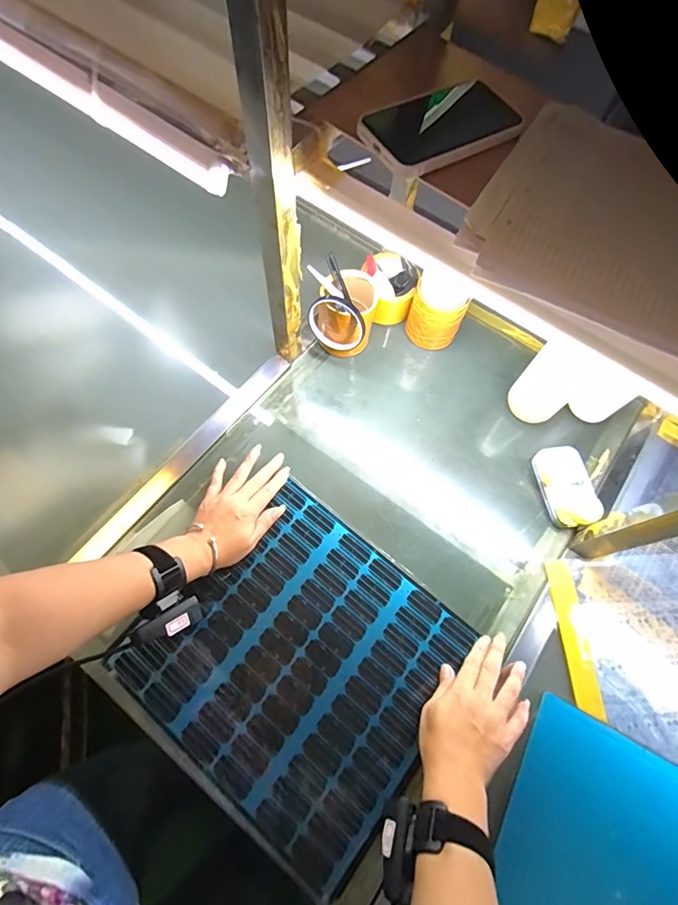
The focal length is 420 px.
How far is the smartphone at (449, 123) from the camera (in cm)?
39.8
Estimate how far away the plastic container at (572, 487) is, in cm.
60.6
